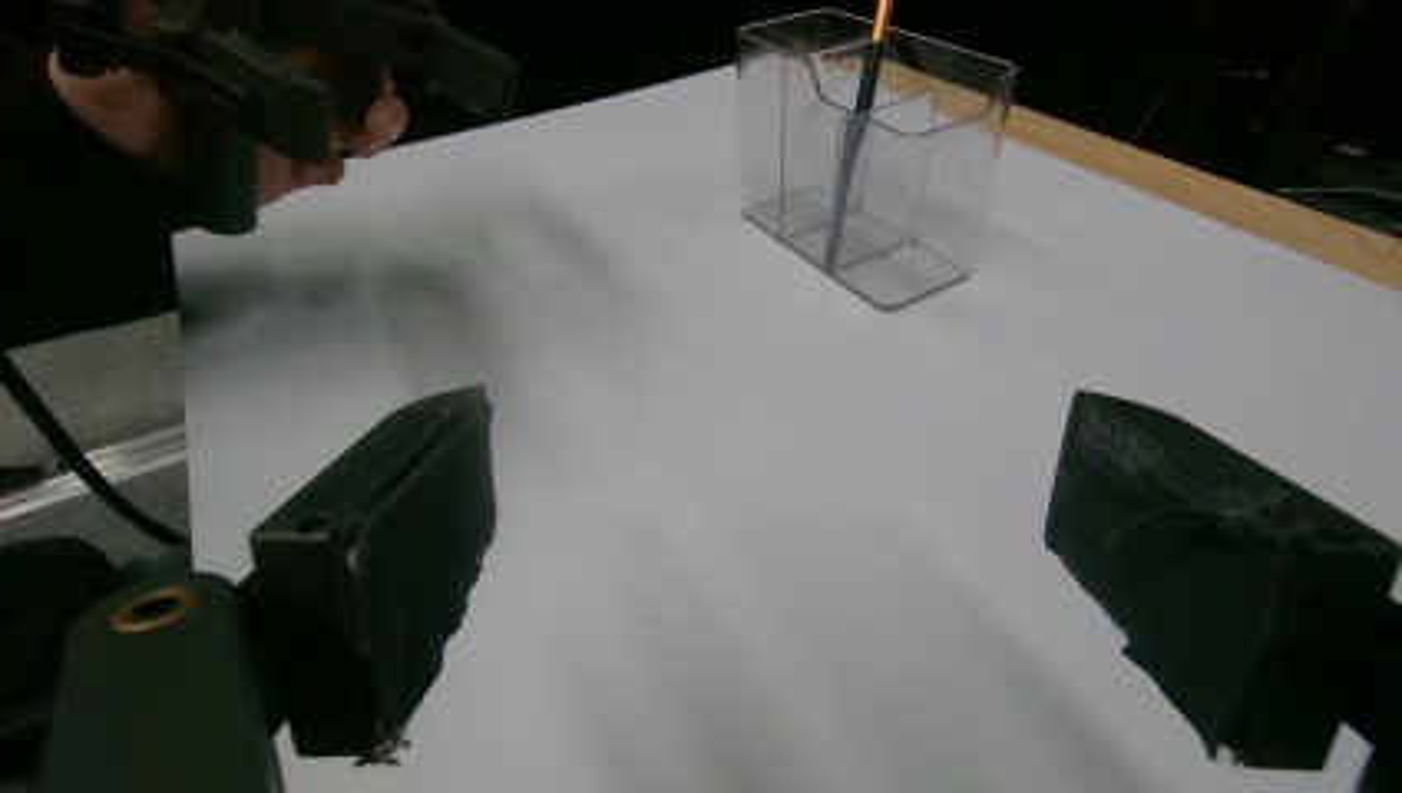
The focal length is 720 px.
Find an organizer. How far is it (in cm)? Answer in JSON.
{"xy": [877, 153], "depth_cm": 29.7}
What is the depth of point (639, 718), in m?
0.202
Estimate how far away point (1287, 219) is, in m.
0.422
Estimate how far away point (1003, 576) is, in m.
0.229
